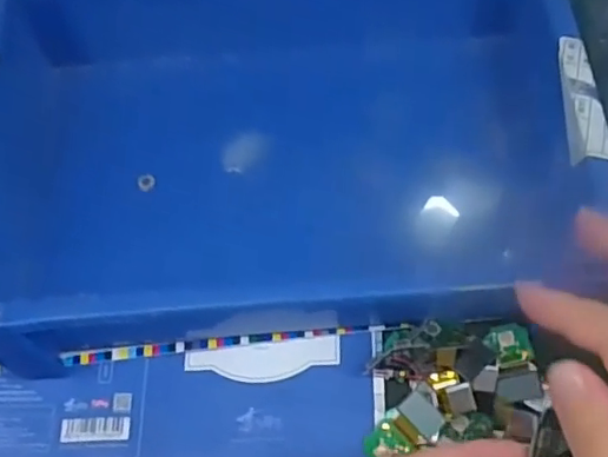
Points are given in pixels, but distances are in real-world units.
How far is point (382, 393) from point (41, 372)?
16.7cm

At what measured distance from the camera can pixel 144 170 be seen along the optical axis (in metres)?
0.391

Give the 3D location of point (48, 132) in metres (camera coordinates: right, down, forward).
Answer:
(-0.129, -0.048, 0.373)

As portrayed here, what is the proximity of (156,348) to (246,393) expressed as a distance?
0.053 metres

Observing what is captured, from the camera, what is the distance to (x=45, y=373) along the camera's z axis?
34.7 cm

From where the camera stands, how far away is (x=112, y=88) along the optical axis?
1.329 feet

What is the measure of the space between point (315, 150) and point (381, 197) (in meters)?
0.052

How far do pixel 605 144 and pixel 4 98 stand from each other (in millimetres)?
293

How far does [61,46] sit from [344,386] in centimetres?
24.0

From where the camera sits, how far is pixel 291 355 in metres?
0.343

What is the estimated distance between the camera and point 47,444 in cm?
33.5

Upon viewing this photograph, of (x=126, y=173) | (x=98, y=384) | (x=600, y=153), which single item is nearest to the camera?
(x=600, y=153)

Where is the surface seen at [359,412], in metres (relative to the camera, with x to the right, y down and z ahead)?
(0.027, 0.088, 0.325)

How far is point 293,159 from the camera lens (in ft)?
1.301

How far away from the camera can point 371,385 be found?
1.085 ft

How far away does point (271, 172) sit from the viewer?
0.391 meters

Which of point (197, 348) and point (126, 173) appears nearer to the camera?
point (197, 348)

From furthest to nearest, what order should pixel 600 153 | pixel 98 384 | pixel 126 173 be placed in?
pixel 126 173 > pixel 98 384 > pixel 600 153

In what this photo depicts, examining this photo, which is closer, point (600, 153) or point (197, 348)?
point (600, 153)

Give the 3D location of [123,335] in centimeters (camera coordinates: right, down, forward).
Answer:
(-9.2, 5.5, 36.1)

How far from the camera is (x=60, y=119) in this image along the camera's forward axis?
0.382m

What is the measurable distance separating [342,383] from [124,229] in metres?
0.134

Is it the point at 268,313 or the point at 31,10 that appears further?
the point at 31,10
